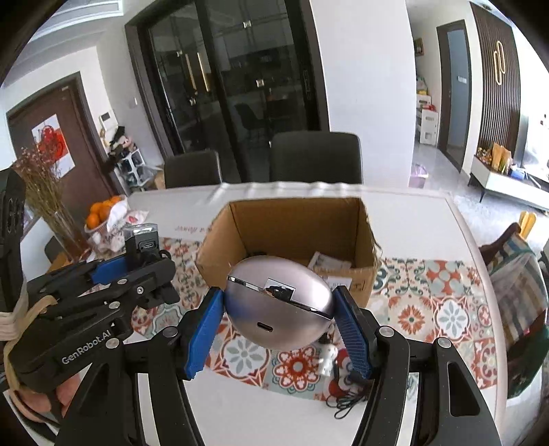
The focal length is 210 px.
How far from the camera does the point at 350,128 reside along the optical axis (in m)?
1.223

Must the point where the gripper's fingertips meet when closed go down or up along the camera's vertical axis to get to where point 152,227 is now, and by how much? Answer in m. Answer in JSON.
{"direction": "up", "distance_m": 0.043}

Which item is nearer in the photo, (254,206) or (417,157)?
(254,206)

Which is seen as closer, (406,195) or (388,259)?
(388,259)

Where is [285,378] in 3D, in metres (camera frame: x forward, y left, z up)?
(0.273, -0.012, -0.219)

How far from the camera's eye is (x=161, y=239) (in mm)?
595

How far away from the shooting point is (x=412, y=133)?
3.591 feet

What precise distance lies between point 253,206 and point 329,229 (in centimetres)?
14.2

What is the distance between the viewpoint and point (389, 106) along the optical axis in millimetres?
1030

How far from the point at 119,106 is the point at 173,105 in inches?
27.17

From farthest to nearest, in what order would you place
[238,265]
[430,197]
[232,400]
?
[430,197], [232,400], [238,265]

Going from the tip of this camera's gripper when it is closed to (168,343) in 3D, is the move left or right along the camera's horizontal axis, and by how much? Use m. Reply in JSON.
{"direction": "left", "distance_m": 0.044}

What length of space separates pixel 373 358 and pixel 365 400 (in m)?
0.244

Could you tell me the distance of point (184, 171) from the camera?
873 millimetres

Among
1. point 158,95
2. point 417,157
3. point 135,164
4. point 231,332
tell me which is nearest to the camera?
point 231,332

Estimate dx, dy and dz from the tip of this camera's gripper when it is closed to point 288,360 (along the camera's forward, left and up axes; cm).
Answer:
(16.6, -1.6, -16.1)

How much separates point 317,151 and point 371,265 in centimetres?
65.3

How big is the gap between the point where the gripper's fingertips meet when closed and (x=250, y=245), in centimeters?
31.5

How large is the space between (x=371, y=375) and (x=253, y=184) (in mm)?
726

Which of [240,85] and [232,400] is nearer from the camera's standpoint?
[232,400]

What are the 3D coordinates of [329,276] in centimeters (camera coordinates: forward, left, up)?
(23.1, -5.8, -4.5)

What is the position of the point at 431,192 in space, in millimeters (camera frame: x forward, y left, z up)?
(541, -498, 142)

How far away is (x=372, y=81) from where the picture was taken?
3.119ft

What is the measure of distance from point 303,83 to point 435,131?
2816 mm

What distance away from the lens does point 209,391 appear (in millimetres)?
266

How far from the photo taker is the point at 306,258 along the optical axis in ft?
1.413

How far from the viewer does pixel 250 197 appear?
67.0 cm
